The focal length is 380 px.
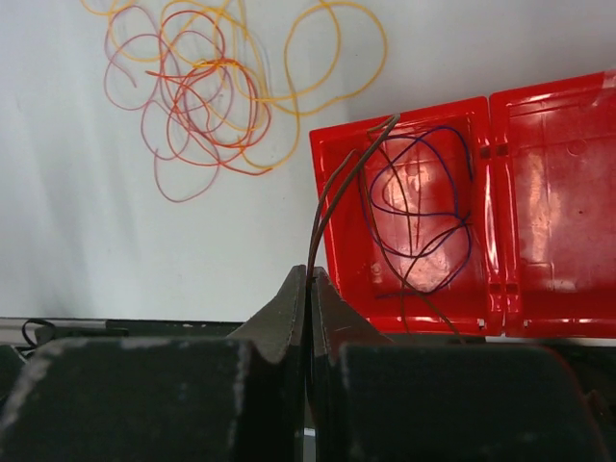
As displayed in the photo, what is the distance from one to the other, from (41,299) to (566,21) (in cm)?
71.9

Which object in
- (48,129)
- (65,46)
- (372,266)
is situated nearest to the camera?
(372,266)

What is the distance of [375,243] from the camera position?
0.348 m

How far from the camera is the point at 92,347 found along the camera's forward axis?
0.113 ft

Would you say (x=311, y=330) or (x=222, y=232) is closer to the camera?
(x=311, y=330)

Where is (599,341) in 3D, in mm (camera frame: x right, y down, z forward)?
(227, 85, 295)

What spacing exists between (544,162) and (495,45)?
9.7 centimetres

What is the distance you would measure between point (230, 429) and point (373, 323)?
30.2 centimetres

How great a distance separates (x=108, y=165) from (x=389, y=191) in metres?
0.353

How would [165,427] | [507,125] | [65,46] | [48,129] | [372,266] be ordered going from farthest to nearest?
[48,129] > [65,46] > [372,266] > [507,125] > [165,427]

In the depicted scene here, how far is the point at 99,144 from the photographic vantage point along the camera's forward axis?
466 mm

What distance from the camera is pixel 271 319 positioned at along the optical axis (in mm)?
93

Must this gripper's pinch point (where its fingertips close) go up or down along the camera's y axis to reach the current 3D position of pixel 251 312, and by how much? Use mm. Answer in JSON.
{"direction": "down", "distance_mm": 71}

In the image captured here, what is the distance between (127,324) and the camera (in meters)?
0.509

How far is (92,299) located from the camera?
52.7 cm

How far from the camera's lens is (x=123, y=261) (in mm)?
488

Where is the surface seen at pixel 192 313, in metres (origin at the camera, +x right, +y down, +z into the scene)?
(-0.147, 0.097, 0.458)

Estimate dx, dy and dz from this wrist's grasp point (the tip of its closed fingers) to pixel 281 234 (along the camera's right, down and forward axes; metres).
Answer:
(-0.031, -0.016, 0.240)

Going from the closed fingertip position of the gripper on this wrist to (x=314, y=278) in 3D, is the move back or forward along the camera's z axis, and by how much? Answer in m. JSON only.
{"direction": "back", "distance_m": 0.020}

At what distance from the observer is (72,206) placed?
50.6 centimetres

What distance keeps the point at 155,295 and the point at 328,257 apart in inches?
11.45

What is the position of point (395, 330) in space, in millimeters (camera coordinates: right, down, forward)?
(70, 82, 318)

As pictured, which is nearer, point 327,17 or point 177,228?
point 327,17

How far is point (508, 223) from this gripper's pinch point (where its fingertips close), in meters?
0.154

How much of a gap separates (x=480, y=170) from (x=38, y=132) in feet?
1.832

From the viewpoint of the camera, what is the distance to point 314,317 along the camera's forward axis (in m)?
0.096
